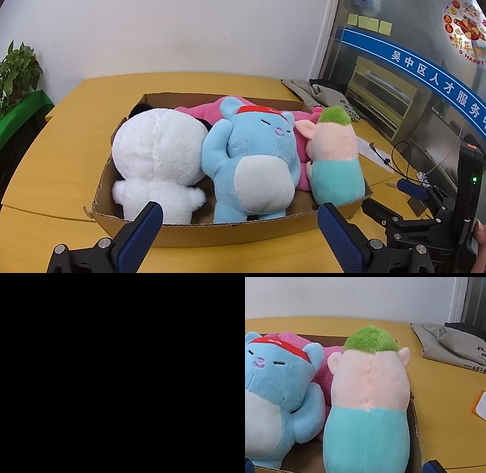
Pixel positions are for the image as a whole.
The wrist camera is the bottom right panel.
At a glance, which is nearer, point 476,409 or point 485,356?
point 476,409

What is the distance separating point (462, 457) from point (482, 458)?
1.71 inches

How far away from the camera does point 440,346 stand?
2.018 ft

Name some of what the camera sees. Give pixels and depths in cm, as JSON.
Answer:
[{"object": "grey cloth bag", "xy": [456, 351], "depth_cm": 59.0}]

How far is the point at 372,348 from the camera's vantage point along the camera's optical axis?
203mm

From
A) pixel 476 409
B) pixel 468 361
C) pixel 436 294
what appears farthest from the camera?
pixel 436 294

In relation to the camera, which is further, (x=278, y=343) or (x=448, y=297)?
(x=448, y=297)

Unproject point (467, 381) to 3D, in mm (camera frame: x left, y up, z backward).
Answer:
(-282, -11, -500)

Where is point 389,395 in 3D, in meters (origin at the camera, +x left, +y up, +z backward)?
(-0.024, -0.019, -0.191)

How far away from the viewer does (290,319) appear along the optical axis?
2.637 feet

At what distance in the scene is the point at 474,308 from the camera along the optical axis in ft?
2.747

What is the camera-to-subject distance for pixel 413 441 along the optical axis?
220 millimetres

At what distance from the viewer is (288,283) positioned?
763 mm

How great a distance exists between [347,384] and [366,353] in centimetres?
3.7

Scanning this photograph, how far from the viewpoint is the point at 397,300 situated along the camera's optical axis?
0.840 m

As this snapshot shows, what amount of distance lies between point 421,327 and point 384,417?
0.653m

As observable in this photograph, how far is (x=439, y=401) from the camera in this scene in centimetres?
40.4
